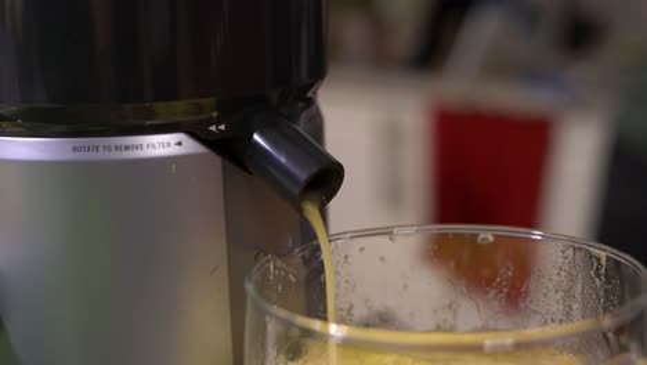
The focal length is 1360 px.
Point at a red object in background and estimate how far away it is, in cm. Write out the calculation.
Position in the image: (488, 194)
Opposite edges: (487, 114), (491, 296)
Size in pixels = sqrt((491 - 487)**2 + (296 - 114)**2) = 182 px
True size ~ 45.0 cm
Depth = focal length * true size / size in pixels = 1360 * 45.0 / 182 = 336.3 cm
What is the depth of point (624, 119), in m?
3.114
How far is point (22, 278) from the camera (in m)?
1.393
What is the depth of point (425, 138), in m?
3.470
